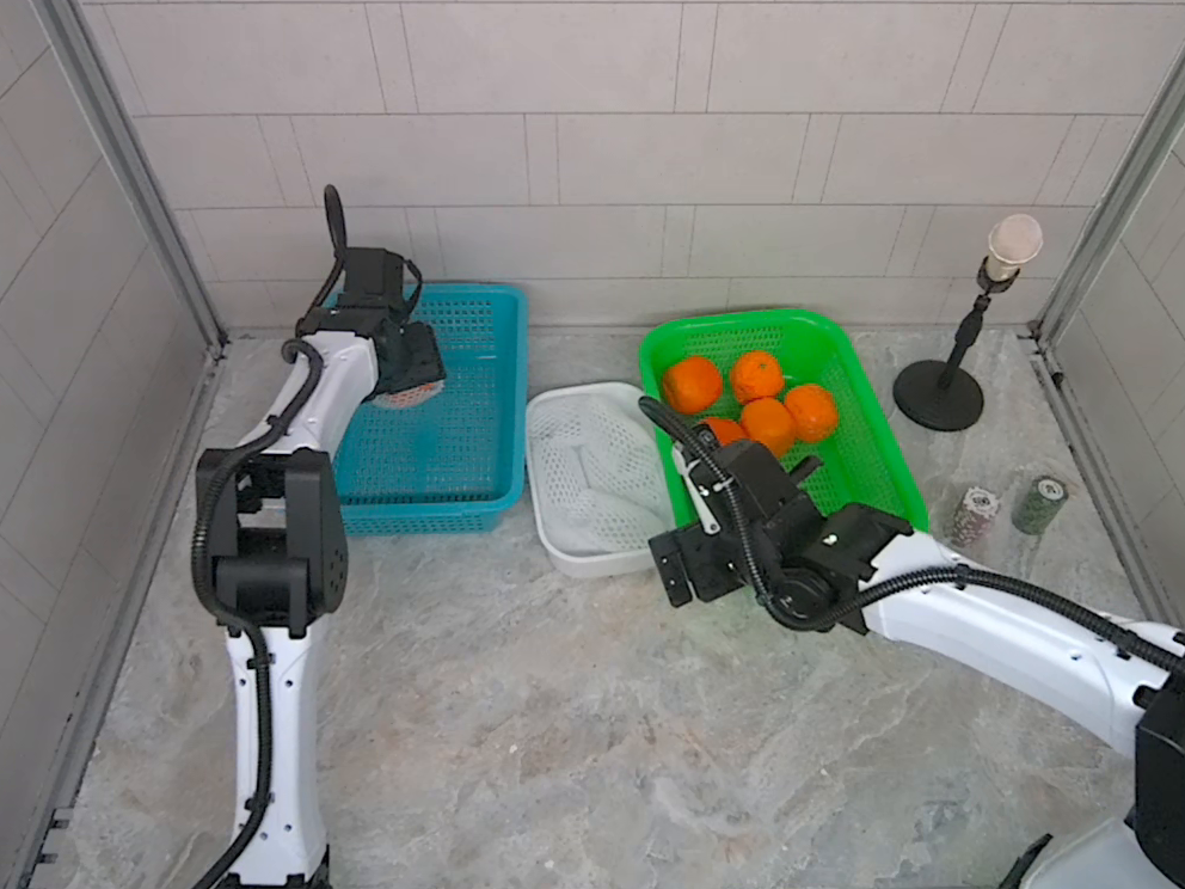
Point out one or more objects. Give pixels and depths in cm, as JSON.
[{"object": "netted orange front corner", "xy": [814, 411], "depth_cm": 106.1}, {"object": "black stand with bulb", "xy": [939, 396], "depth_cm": 114.1}]
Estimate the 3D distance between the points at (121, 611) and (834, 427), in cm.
85.1
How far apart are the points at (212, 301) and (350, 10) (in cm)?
47.1
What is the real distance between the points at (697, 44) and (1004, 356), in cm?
60.3
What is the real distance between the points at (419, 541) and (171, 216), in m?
0.519
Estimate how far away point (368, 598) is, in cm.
96.0
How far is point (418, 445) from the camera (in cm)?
109.8
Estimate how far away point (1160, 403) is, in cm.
103.6
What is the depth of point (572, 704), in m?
0.888
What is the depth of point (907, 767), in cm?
85.4
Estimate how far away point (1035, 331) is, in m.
1.249
